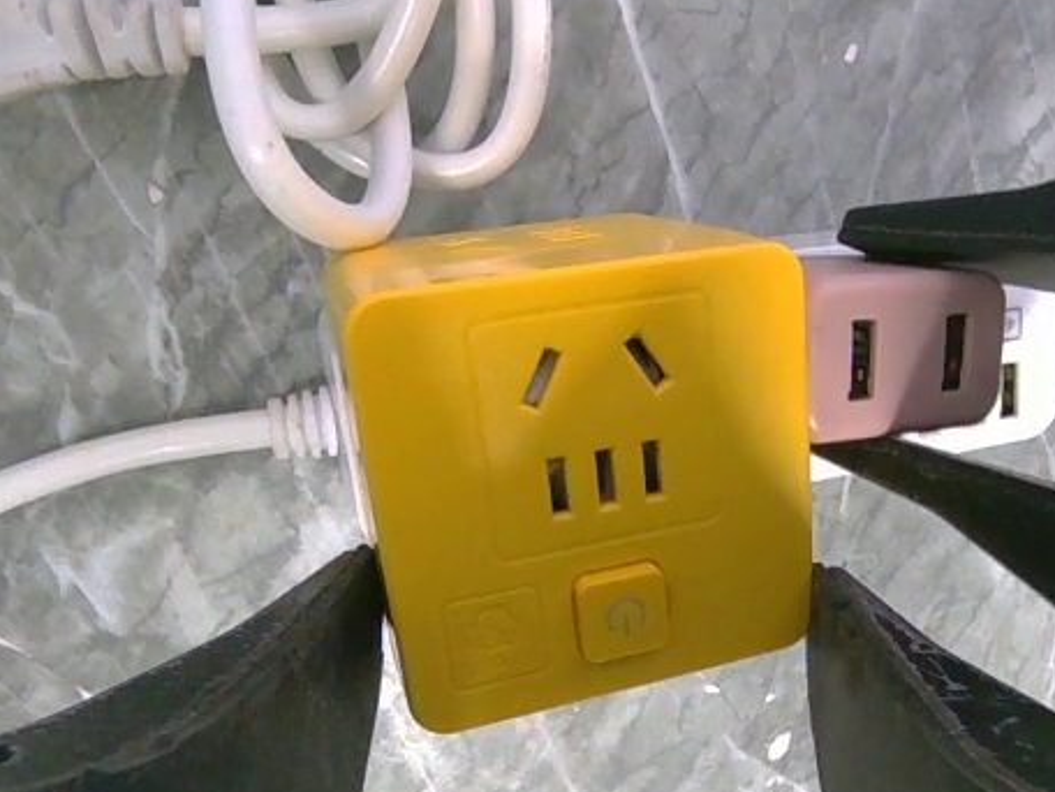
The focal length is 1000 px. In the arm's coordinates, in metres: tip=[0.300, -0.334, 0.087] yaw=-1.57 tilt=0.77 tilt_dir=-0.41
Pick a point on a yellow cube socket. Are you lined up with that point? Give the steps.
Yellow cube socket: at (574, 353)
Going straight down, the gripper lands at: (602, 579)
Gap right in the image ≈ -0.010 m
Gap up in the image ≈ 0.036 m
Image right, in the arm's axes = (cos(yaw), sin(yaw)) = (cos(-1.57), sin(-1.57)) = (0.001, -1.000)
Image up, in the arm's axes = (-sin(yaw), cos(yaw)) = (1.000, 0.001)
Move = gap right · image right + gap up · image up = -0.010 · (0.001, -1.000) + 0.036 · (1.000, 0.001) = (0.036, 0.010) m
New position = tip + move = (0.300, -0.334) + (0.036, 0.010) = (0.336, -0.324) m
Length of the move = √(0.036² + 0.010²) = 0.037 m
Lined up (within 0.02 m)? 0.037 ≥ 0.02, so no
